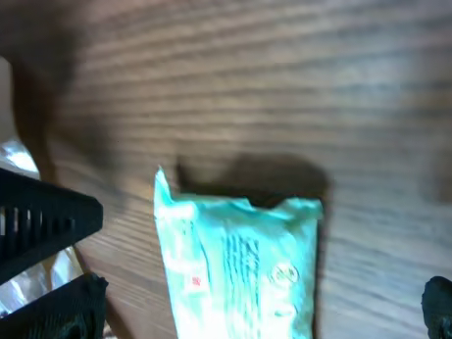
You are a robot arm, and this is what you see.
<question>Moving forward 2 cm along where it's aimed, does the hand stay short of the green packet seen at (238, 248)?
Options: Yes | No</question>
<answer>Yes</answer>
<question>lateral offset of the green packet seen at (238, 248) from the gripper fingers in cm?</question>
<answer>Left: 1.4 cm</answer>
